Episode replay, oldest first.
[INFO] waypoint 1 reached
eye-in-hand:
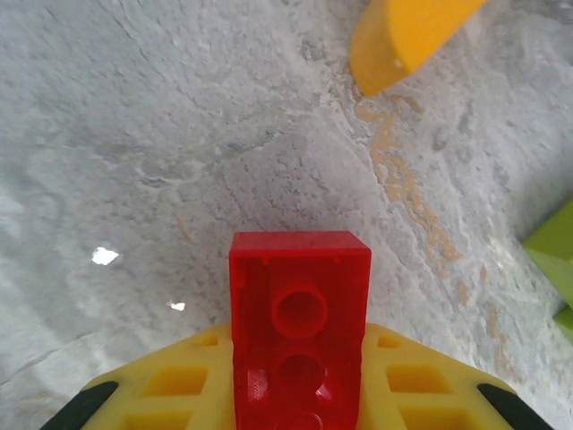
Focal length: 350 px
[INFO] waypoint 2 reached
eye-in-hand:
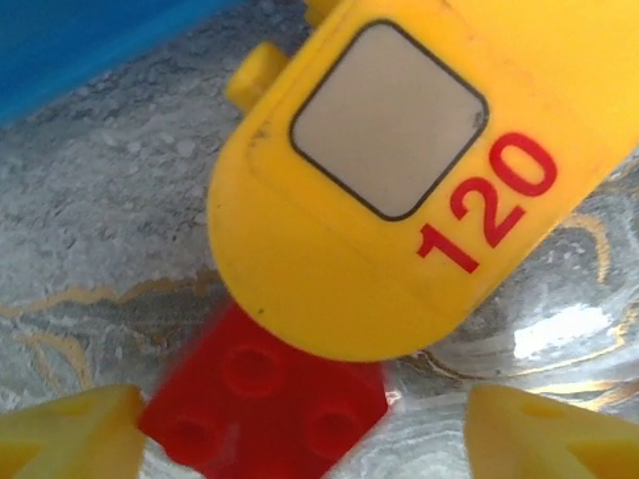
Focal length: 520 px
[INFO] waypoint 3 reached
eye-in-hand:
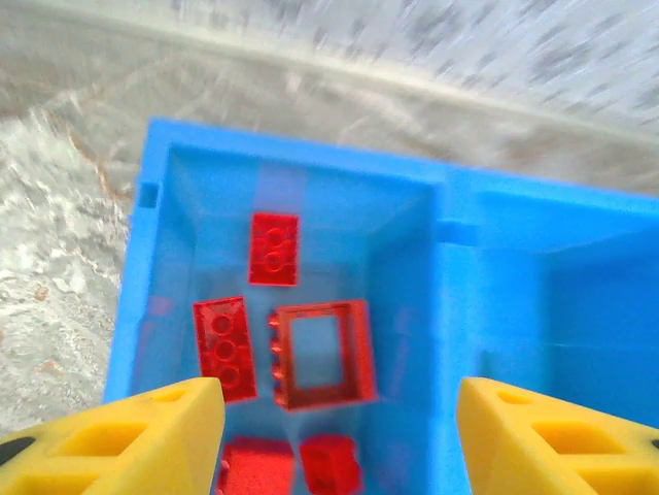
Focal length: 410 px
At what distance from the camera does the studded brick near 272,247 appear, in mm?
268 mm.
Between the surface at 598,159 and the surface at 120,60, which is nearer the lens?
The surface at 120,60.
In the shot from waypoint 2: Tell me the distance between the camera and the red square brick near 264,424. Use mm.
85 mm.
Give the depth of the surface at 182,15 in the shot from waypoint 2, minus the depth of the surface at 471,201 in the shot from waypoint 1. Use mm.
-51 mm.
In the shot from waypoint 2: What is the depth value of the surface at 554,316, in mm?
102 mm.
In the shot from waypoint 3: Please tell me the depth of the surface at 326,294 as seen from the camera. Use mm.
291 mm.
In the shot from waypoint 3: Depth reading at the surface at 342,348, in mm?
283 mm.
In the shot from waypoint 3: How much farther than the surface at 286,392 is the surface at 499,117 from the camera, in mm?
108 mm.
